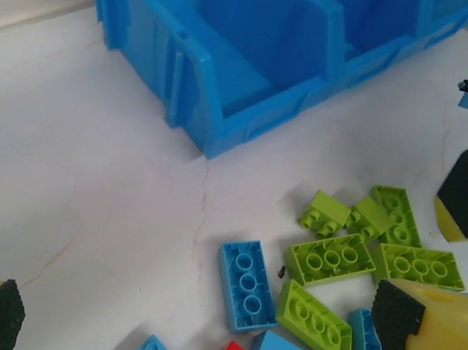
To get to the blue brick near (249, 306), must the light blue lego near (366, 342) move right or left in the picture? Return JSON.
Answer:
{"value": "left"}
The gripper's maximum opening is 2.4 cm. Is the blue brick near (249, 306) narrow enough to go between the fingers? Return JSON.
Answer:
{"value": false}
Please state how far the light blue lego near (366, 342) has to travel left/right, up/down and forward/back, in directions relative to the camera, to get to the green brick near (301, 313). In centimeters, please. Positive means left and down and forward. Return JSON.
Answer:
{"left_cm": 4.5, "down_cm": -2.0, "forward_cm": 0.3}
